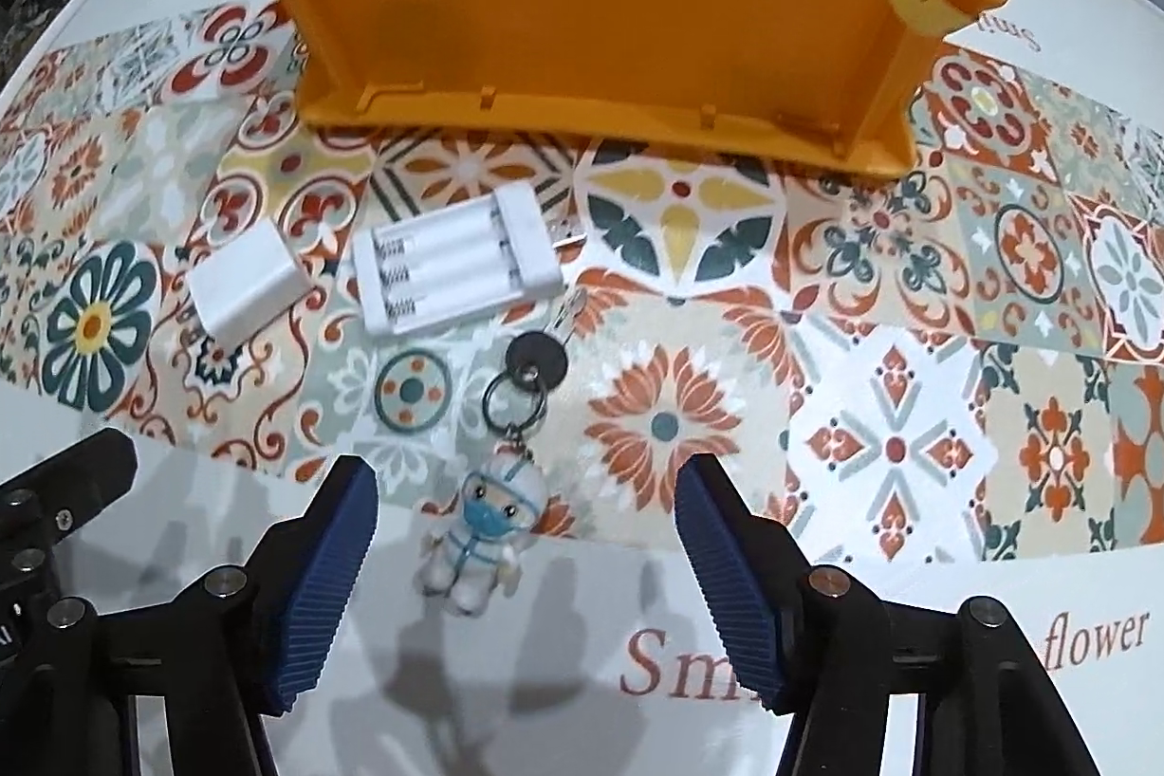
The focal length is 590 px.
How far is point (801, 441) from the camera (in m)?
0.191
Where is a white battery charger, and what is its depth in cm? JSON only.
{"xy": [453, 261], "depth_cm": 22.6}
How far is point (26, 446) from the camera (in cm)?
22.3
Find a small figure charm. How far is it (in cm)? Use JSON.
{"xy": [481, 541], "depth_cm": 17.2}
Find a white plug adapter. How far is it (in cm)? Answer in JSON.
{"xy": [250, 282], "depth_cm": 21.4}
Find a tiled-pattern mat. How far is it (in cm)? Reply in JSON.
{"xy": [989, 328], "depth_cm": 19.6}
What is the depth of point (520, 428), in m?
0.204
